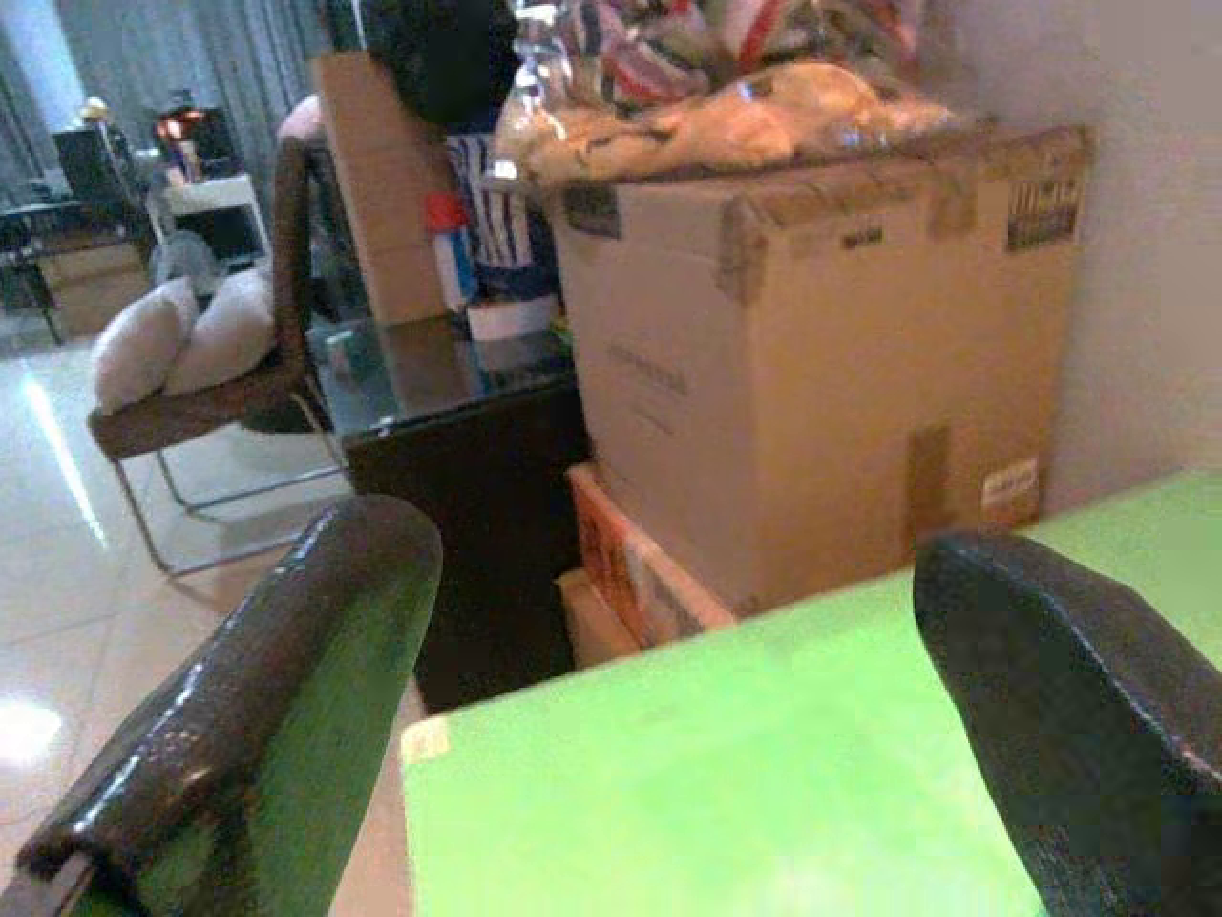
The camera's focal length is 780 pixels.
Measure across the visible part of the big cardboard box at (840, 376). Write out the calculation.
Actual span: about 44.6 cm
Edges: (584, 410), (1061, 348)
Apparent span = sqrt((1061 - 584)^2 + (410 - 348)^2) = 481 px
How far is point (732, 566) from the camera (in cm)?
61.6
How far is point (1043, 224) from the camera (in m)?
0.574
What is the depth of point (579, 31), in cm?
59.8
